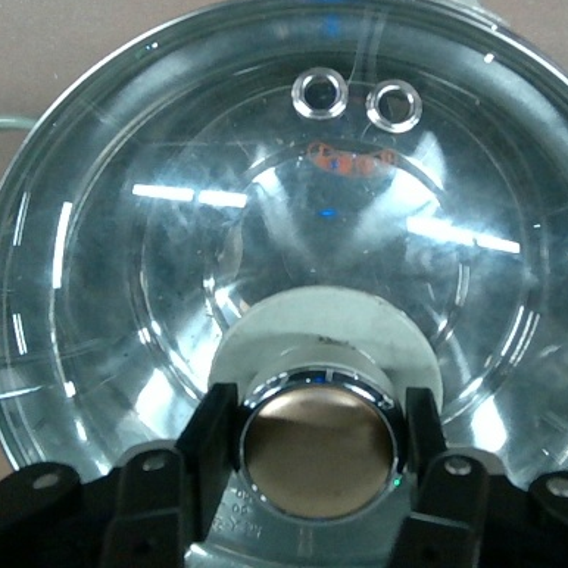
What's the brass knob's width? Give it in cm. No need to be exact. Spell it out.
three centimetres
How far into the scene is the brass knob, counting from the camera? Give it in cm. No need to be exact. Spell it out.
fourteen centimetres
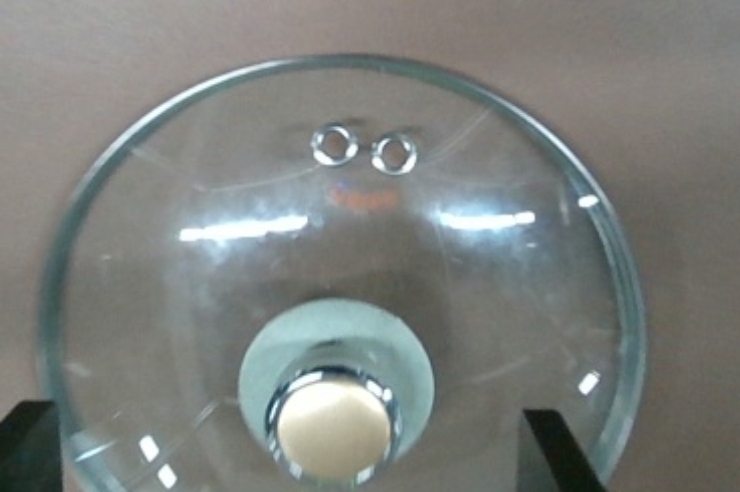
How far into the scene is the brass knob, counting from the camera? Give it in cm. No need to be exact. Spell it out.
twenty-six centimetres
